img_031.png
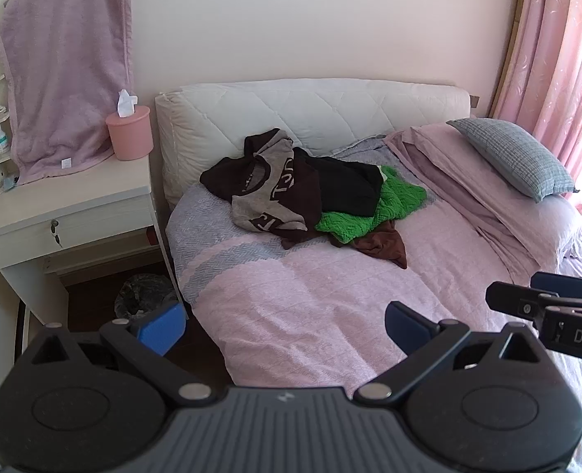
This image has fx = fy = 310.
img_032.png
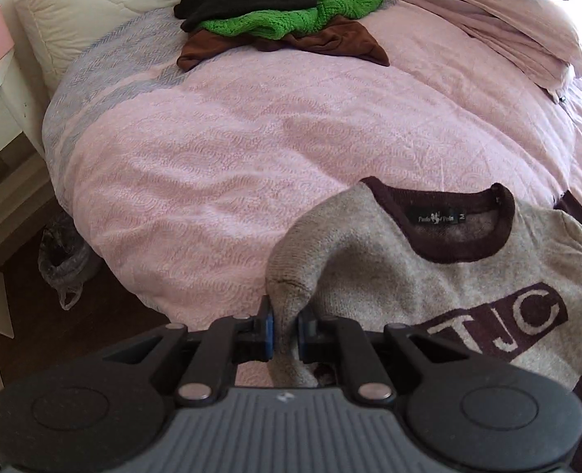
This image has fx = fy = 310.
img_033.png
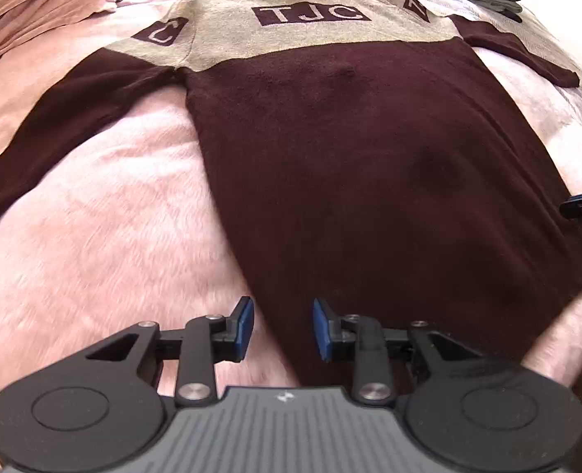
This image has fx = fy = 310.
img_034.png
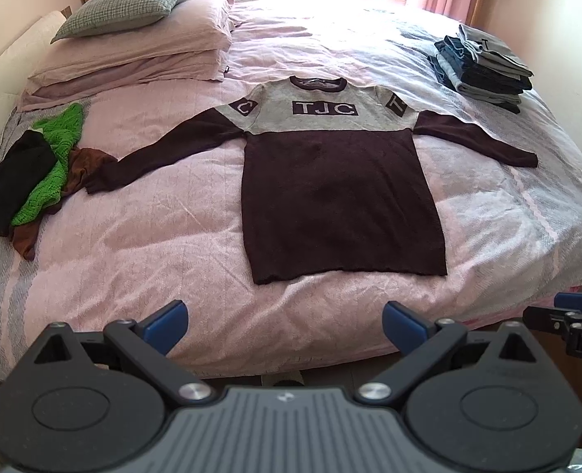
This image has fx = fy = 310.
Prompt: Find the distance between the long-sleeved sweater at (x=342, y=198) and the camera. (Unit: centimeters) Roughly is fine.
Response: Depth: 56 centimeters.

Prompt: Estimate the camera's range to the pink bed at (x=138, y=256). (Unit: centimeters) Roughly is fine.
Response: The camera is 48 centimeters from the pink bed at (x=138, y=256).

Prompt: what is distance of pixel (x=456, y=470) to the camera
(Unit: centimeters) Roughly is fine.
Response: It's roughly 4 centimeters from the lens.

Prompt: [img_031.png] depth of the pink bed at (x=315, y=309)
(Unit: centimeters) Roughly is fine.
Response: Looks like 61 centimeters.

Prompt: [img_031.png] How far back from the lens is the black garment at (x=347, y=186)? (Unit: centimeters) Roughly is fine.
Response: 84 centimeters.

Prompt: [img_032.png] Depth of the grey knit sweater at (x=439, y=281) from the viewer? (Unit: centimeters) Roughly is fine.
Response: Roughly 18 centimeters from the viewpoint.

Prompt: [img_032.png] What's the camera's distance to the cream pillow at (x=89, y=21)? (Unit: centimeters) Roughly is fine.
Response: It's about 43 centimeters away.

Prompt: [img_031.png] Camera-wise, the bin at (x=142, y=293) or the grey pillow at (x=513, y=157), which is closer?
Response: The nearer one is the grey pillow.

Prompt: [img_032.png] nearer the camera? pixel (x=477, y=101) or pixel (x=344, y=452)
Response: Should be pixel (x=344, y=452).

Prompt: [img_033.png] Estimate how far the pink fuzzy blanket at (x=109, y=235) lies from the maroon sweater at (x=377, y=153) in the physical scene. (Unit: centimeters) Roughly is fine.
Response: Somewhere around 20 centimeters.

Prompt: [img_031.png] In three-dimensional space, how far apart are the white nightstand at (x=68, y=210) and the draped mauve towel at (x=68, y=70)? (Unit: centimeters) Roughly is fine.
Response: Close to 36 centimeters.

